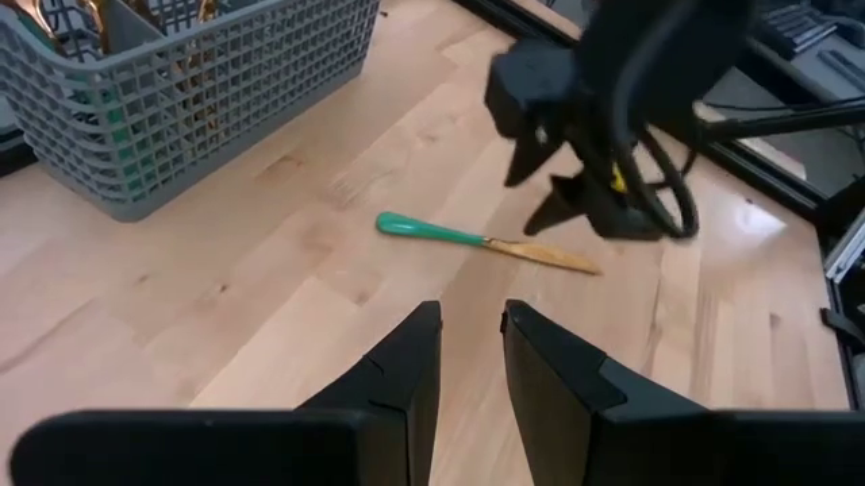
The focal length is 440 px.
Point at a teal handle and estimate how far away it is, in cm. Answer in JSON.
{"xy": [395, 223], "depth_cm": 37.7}
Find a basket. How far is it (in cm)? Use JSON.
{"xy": [169, 88], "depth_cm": 26.4}
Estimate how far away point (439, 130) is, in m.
0.481
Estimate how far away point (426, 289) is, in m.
0.357
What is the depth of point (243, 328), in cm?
29.2
